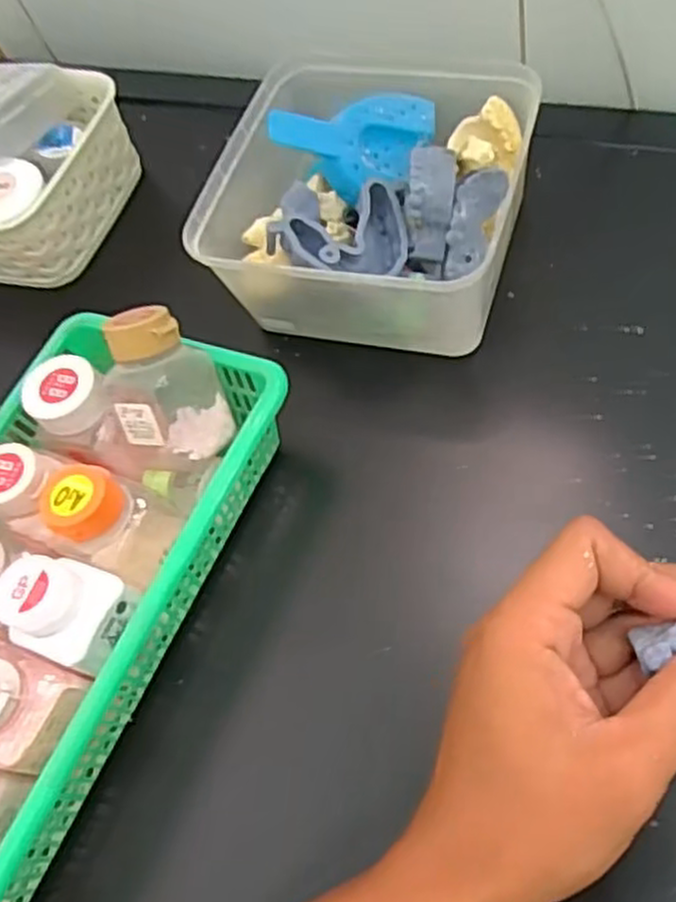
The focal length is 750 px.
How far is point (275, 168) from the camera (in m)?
0.386
